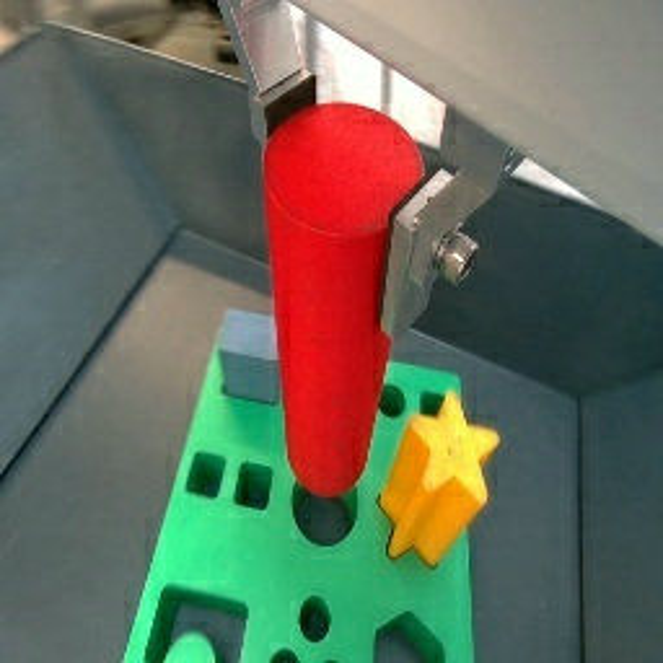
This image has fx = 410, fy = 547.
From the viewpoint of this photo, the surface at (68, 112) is 0.444 m away.
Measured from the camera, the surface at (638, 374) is 0.394 m away.
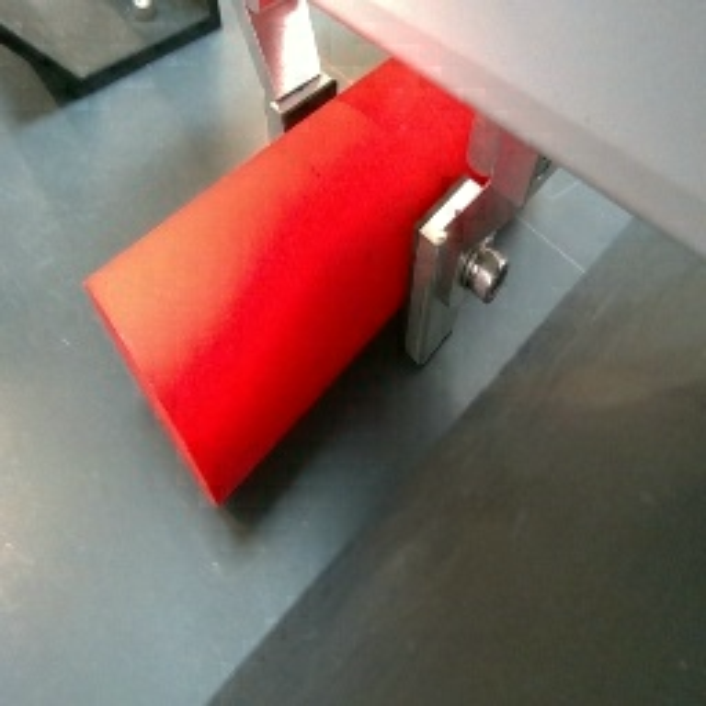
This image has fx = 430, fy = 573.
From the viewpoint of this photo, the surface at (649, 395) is 0.083 m away.
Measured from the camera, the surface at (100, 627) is 0.104 m away.
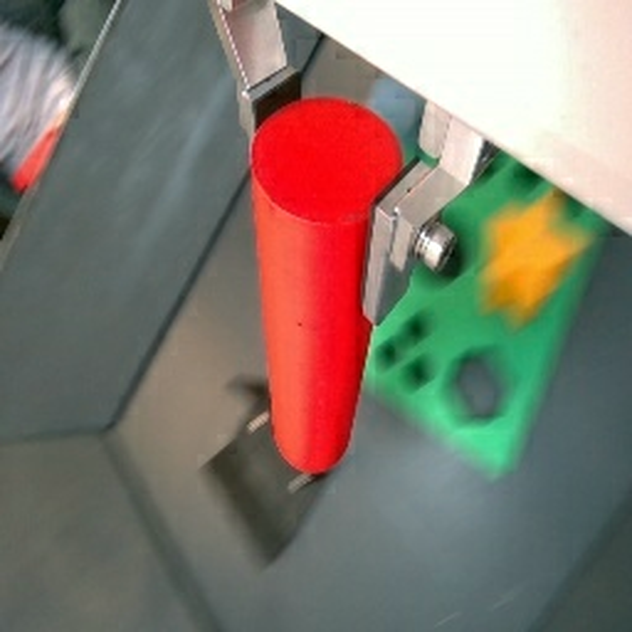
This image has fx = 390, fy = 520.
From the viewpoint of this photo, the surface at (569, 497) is 0.348 m away.
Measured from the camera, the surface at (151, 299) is 0.547 m away.
